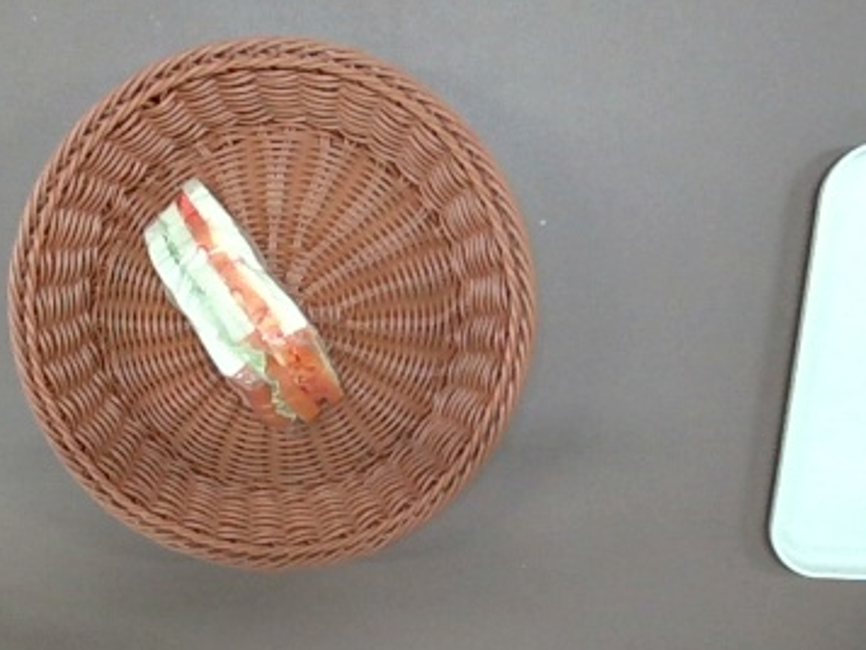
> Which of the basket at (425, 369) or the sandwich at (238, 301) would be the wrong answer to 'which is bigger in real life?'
the sandwich
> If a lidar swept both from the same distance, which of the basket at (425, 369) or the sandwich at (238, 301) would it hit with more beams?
the basket
